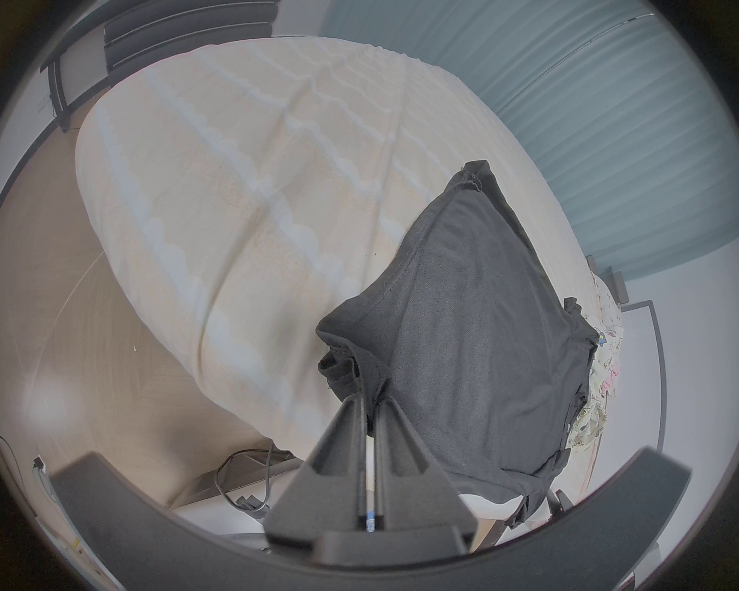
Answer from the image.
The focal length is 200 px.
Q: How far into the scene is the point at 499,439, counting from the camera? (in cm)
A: 15.4 centimetres
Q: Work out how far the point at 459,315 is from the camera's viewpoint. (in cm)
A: 16.6 centimetres
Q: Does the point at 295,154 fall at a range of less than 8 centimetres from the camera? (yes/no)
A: No
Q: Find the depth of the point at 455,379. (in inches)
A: 5.8 inches
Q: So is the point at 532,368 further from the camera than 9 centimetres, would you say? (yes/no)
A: Yes
